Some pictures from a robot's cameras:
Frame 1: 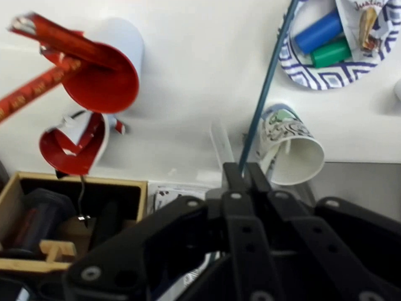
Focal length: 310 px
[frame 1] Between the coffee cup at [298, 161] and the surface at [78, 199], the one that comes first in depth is the coffee cup at [298, 161].
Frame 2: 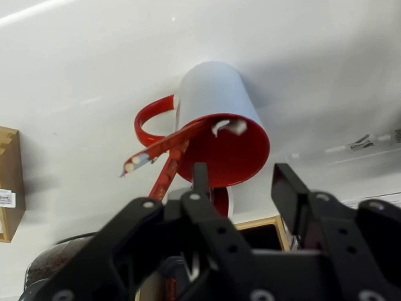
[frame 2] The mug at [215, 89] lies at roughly 28.2 cm from the camera.
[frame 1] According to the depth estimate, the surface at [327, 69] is 44.8 cm from the camera.
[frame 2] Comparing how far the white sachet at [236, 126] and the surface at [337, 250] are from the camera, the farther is the white sachet at [236, 126].
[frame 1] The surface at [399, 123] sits 52.8 cm from the camera.
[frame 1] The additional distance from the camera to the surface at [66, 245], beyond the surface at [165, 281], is 40.5 cm.
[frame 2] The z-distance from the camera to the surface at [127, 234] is 10.0 cm.
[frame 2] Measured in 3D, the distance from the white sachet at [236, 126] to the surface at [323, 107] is 13.8 cm.
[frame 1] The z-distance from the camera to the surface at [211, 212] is 12.5 cm.
